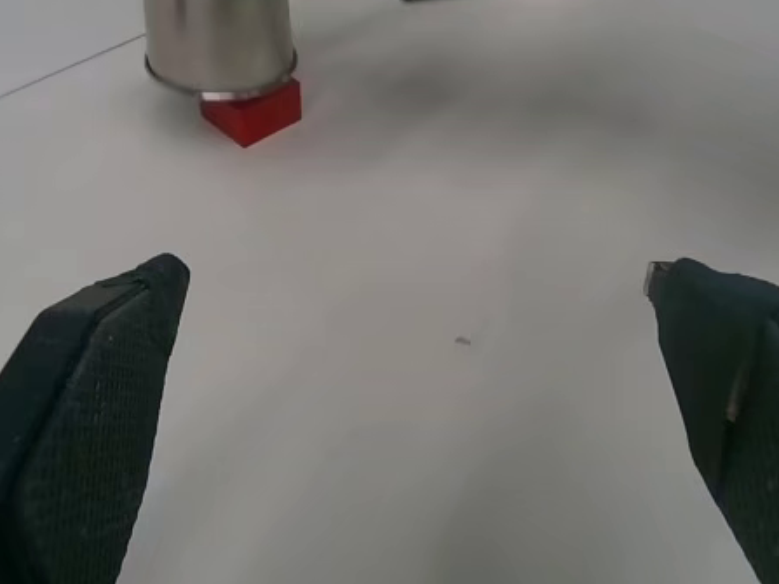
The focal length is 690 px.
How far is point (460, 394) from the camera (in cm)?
19.3
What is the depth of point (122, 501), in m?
0.078
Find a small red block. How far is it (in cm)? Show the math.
Location: (251, 114)
Endpoints: (209, 123), (300, 106)
Apparent size = √((300 − 209)² + (123 − 106)²) = 93 px
True size ≈ 3.9 cm
Depth = focal length × true size / apparent size = 690 × 3.9 / 93 = 28.9 cm
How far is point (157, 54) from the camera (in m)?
0.265
